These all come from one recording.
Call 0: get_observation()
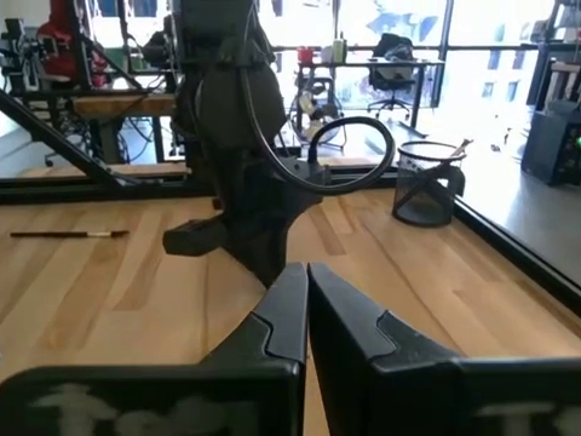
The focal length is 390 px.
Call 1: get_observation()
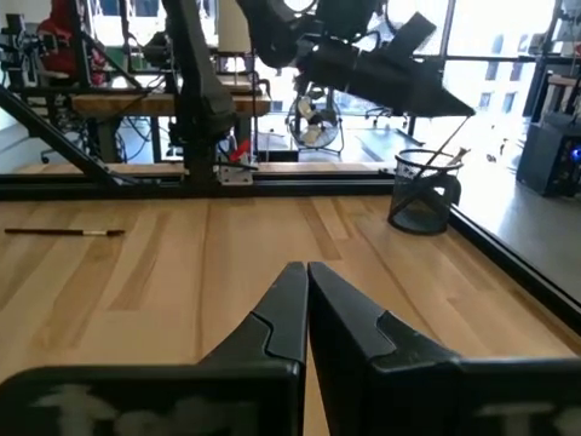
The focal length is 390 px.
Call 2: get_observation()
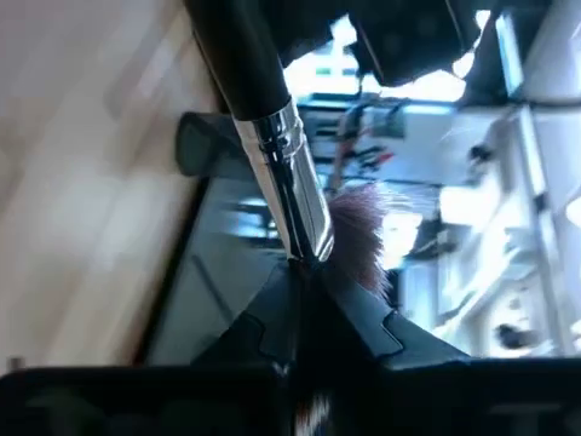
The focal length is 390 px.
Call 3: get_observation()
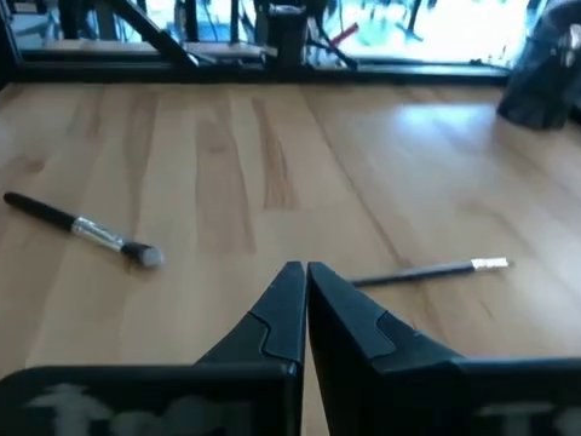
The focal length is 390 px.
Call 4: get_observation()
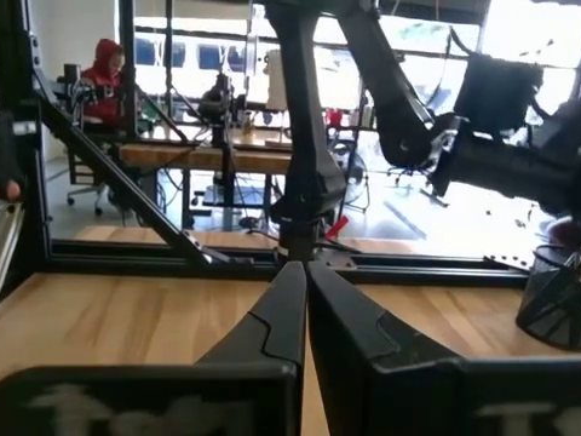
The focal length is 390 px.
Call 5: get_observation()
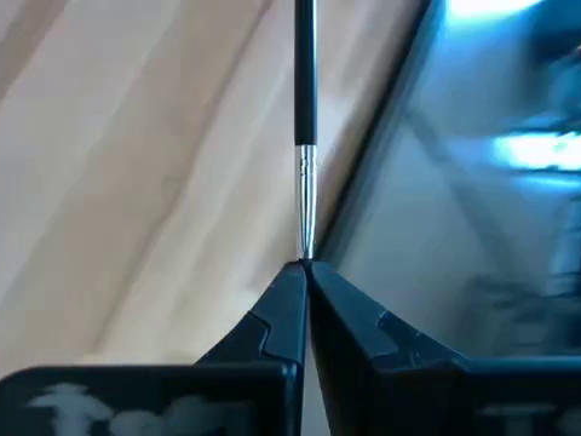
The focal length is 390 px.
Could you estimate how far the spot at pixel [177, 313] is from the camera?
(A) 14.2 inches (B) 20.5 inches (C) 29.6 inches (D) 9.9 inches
(D)
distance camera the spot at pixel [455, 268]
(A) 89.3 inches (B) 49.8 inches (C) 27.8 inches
(A)
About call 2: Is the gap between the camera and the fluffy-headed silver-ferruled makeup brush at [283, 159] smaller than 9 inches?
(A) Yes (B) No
(A)
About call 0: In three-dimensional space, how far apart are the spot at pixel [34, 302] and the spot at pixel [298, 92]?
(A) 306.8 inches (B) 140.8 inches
(B)
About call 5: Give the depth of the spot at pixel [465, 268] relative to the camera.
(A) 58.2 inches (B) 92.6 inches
(B)
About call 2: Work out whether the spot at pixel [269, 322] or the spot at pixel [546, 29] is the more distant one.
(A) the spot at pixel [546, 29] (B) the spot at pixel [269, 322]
(A)
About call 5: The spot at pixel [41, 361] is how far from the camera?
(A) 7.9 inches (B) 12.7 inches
(A)
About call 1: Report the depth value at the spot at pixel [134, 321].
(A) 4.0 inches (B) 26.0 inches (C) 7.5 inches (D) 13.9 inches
(D)
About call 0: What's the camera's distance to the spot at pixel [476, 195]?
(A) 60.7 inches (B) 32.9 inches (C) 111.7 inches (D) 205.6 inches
(C)
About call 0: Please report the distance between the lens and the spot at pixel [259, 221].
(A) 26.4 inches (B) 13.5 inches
(B)
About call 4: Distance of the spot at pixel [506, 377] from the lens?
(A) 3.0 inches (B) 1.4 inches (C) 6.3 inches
(B)
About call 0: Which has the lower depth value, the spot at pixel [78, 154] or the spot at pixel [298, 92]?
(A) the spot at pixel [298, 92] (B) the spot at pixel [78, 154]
(B)
